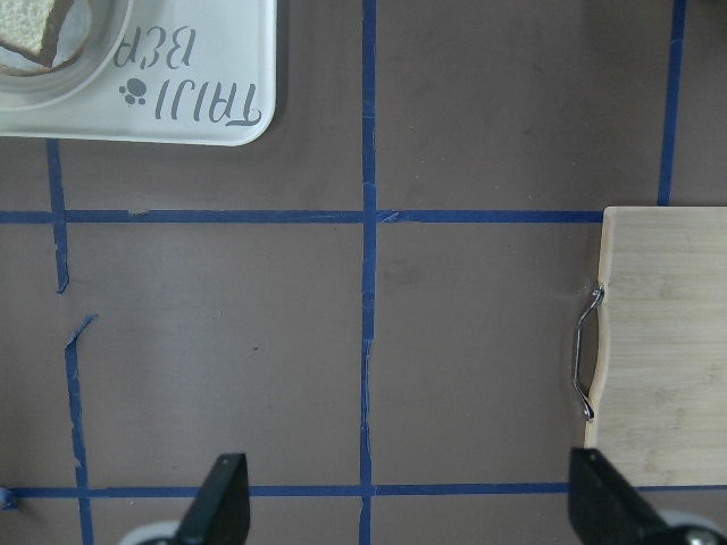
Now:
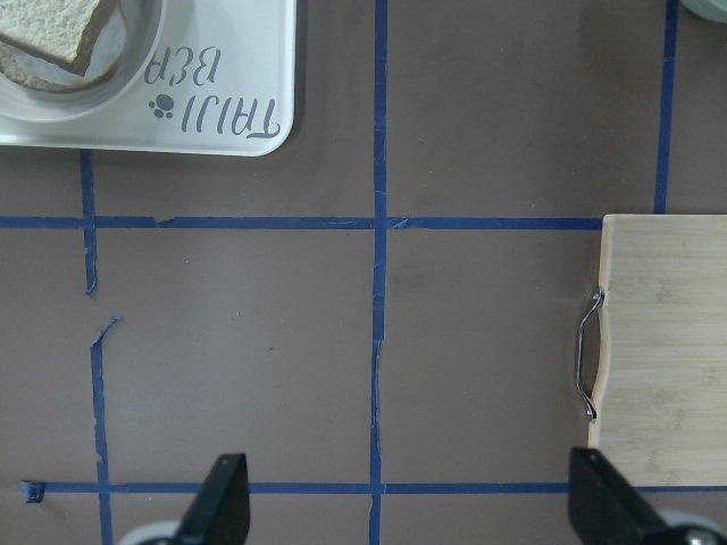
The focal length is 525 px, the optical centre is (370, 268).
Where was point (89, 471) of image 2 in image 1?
[67, 476]
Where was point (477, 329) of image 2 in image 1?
[471, 327]
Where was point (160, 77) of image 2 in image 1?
[131, 60]
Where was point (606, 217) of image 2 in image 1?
[607, 210]
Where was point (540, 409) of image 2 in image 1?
[535, 408]
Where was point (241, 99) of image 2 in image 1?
[219, 83]
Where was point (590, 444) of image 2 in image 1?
[586, 444]
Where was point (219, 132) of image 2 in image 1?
[196, 119]
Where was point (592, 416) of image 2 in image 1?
[589, 415]
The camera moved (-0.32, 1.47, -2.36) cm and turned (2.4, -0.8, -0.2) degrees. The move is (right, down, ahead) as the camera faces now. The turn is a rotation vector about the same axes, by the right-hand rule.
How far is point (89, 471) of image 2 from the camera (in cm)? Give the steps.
Same point in image 1: (67, 476)
Lens distortion: small
Corrected for the turn = (67, 476) rotated by (-2.4, 0.8, 0.2) degrees = (71, 499)
Shift in y = 499 - 471 = 28 px
Pixels from centre = 499 - 268 = 231 px
Depth = (focal length · move down - pixels from centre · move ahead) / shift = (525 · 1.47 - 231 · (-2.36)) / 28 = (771.75 - (-545.16)) / 28 = 1316.91 / 28 = 47.0 cm
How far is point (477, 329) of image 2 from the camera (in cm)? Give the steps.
Same point in image 1: (471, 327)
Lens distortion: small
Corrected for the turn = (471, 327) rotated by (-2.4, 0.8, 0.2) degrees = (479, 350)
Shift in y = 350 - 329 = 21 px
Pixels from centre = 350 - 268 = 82 px
Depth = (focal length · move down - pixels from centre · move ahead) / shift = (525 · 1.47 - 82 · (-2.36)) / 21 = (771.75 - (-193.52)) / 21 = 965.27 / 21 = 46.0 cm
